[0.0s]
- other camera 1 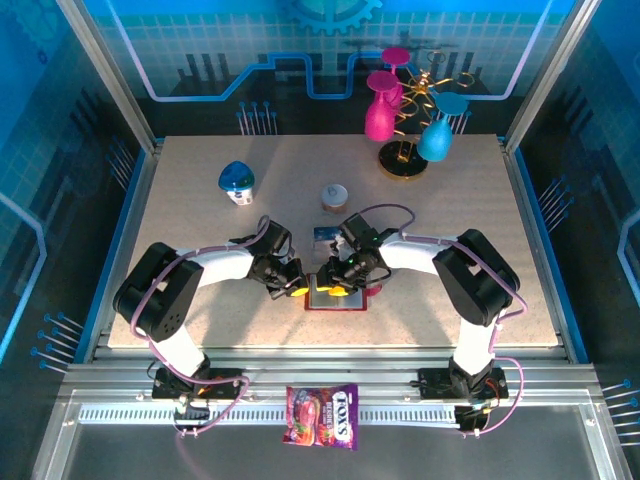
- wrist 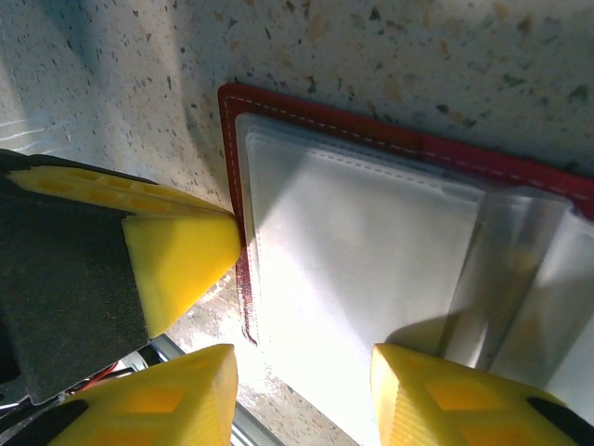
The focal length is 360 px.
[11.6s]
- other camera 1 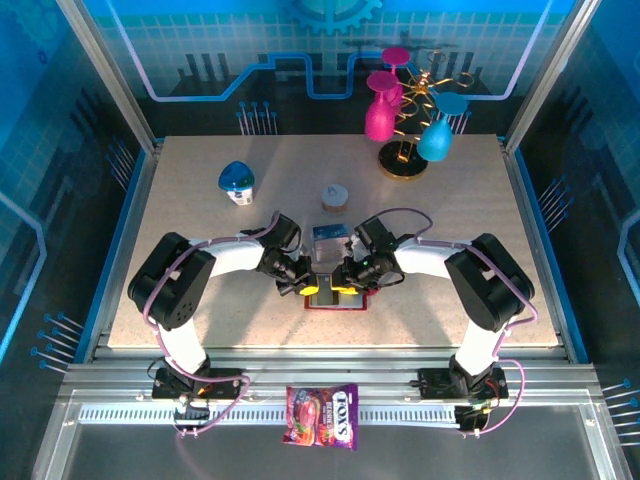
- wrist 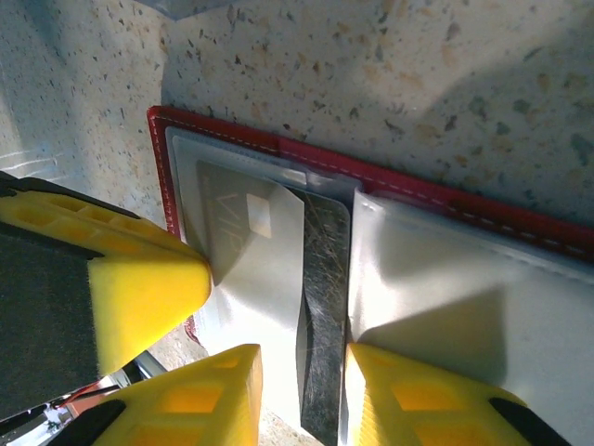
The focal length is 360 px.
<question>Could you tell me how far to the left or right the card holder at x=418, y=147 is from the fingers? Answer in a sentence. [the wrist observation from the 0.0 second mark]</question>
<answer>In the left-right direction, the card holder at x=418, y=147 is displaced from the claw by 2.1 cm to the right.</answer>
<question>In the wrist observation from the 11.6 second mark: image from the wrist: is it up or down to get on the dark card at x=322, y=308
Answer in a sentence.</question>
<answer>From the wrist cam's viewpoint, getting the tool on the dark card at x=322, y=308 means going up.</answer>
